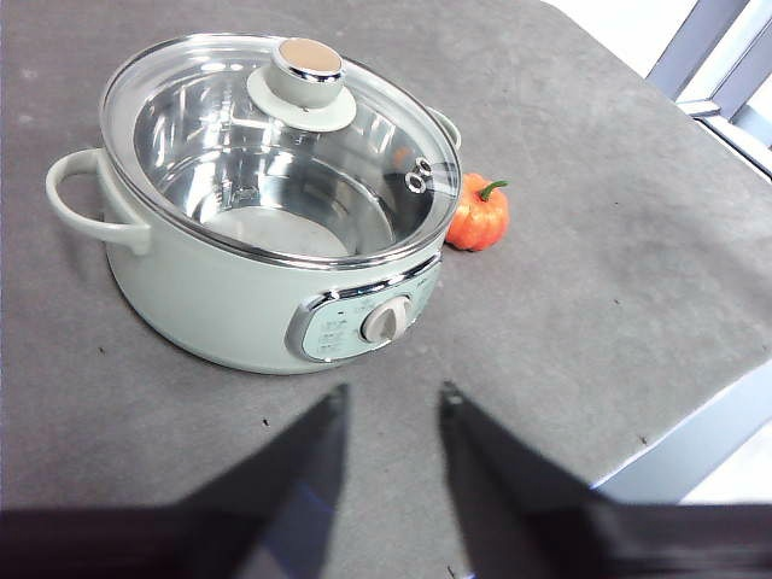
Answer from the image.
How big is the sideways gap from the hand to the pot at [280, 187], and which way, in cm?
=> 10 cm left.
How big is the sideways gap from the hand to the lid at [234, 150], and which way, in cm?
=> 13 cm left.
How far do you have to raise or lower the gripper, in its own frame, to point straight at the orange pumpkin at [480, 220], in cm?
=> 5 cm down.
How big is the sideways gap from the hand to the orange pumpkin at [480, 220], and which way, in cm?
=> 8 cm right.
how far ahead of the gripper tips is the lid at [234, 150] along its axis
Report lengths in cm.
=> Approx. 35 cm.
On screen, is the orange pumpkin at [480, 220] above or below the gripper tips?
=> Above.
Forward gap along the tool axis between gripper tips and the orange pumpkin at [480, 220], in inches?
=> Approx. 16 in.
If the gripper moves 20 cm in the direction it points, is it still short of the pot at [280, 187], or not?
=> Yes.
